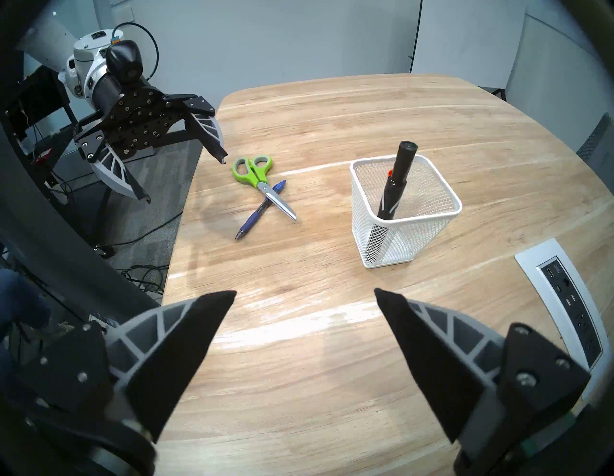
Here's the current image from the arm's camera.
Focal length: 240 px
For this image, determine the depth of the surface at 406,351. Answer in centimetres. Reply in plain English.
From where the picture was taken, the surface at 406,351 is about 8.5 centimetres away.

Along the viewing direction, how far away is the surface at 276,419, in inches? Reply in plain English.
The camera sees the surface at 276,419 at a depth of 7.9 inches.

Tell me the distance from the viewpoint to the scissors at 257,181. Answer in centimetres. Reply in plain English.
Seen from the camera, the scissors at 257,181 lies at a depth of 39.6 centimetres.

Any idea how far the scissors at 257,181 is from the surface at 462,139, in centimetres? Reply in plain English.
The surface at 462,139 lies at a distance from the scissors at 257,181 of about 47.4 centimetres.

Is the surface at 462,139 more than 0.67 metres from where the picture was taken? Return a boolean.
False

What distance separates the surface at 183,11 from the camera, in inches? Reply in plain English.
The range from the camera to the surface at 183,11 is 49.2 inches.

